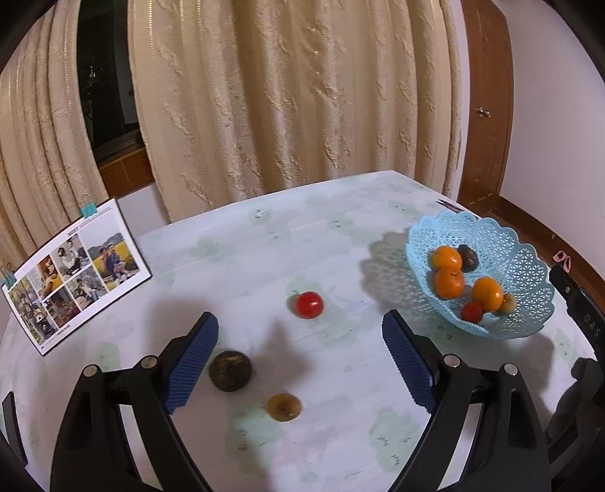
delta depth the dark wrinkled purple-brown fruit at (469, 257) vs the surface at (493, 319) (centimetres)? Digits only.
5.1
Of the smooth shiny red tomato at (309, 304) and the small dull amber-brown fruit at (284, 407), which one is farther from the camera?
smooth shiny red tomato
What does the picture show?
A black gripper reaches over a table with a few loose fruits, a light blue bowl of fruit and a sheet of photos, with beige curtains behind.
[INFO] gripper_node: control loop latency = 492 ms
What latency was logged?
The logged control loop latency was 492 ms.
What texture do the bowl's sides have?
The bowl's sides have a lacy pattern of small holes.
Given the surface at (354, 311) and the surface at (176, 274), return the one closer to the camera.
surface at (354, 311)
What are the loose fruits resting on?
A white table with faint green markings
